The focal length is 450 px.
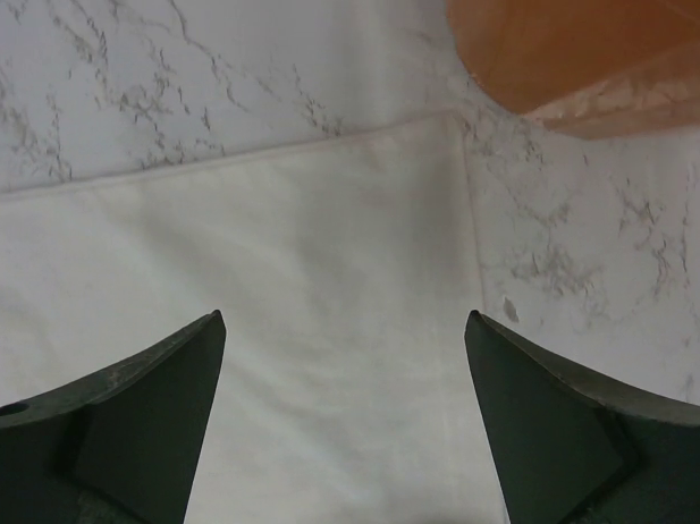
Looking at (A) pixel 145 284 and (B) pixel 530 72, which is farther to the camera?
(A) pixel 145 284

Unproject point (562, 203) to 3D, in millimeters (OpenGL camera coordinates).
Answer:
(96, 26, -200)

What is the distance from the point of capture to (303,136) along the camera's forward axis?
203 millimetres

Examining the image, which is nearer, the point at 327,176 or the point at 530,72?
the point at 530,72

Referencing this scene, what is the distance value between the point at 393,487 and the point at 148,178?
0.643ft

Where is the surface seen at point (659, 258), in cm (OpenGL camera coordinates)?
(14.1, 0.2, -20.1)

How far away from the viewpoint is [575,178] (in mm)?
198

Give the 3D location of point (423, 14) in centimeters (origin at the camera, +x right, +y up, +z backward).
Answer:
(3.2, 10.8, -19.2)

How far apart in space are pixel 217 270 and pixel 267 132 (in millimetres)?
70

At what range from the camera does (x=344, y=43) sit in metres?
0.196

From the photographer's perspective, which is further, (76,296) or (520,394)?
(76,296)

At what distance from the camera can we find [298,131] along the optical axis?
20.3cm

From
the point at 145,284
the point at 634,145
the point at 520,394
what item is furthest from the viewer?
the point at 145,284

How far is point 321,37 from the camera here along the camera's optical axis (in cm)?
19.6

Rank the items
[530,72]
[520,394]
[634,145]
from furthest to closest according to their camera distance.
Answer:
1. [634,145]
2. [530,72]
3. [520,394]

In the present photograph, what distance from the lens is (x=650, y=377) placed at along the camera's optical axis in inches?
8.23

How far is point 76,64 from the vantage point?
205 millimetres

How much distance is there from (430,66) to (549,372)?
149 millimetres

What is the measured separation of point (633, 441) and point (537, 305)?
153 mm

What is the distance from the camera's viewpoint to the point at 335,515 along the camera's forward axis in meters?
0.230

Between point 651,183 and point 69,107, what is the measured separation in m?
0.270

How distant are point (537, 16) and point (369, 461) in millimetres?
202

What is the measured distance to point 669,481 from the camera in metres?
0.056
